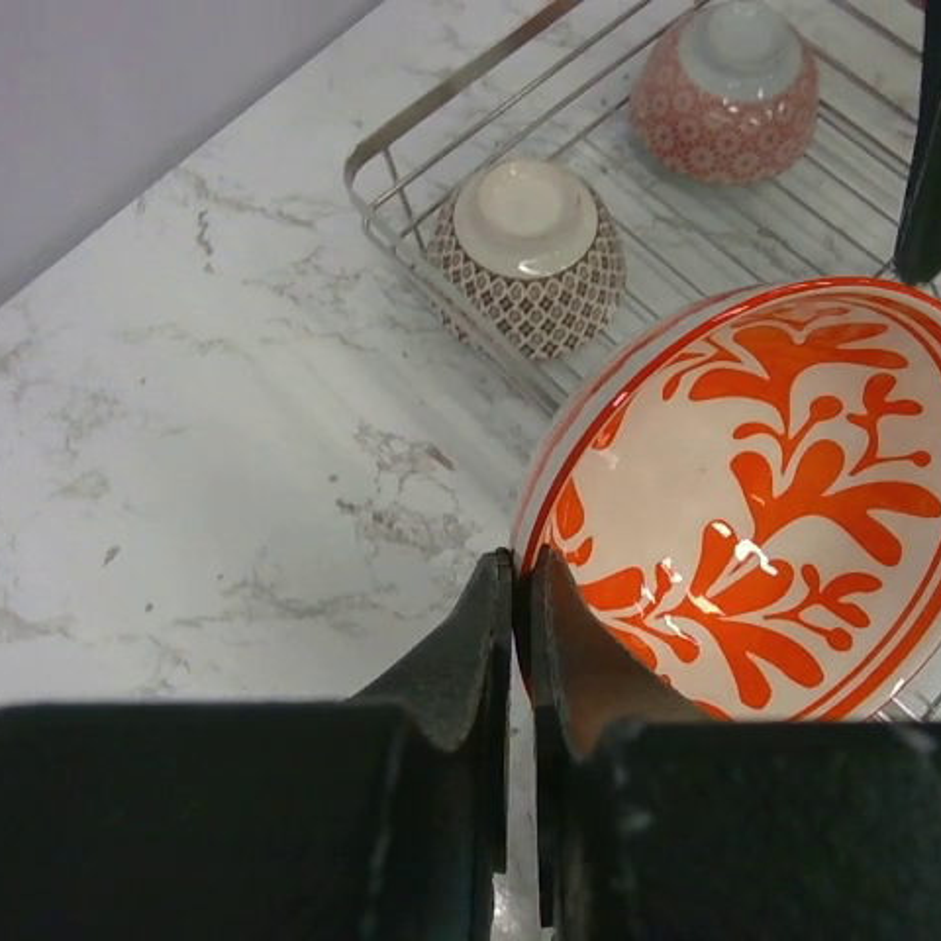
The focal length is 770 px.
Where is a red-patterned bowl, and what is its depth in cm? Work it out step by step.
Position in the image: (724, 99)
Edge pixels: (632, 93), (818, 93)
Size in pixels = 818 - 632 = 186 px
True size ≈ 10.8 cm
Distance = focal length · true size / size in pixels = 770 · 10.8 / 186 = 44.7 cm
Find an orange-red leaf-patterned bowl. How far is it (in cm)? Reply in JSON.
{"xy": [771, 489], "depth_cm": 19.4}
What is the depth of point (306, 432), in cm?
44.0
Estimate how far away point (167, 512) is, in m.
0.425
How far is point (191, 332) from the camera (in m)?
0.459
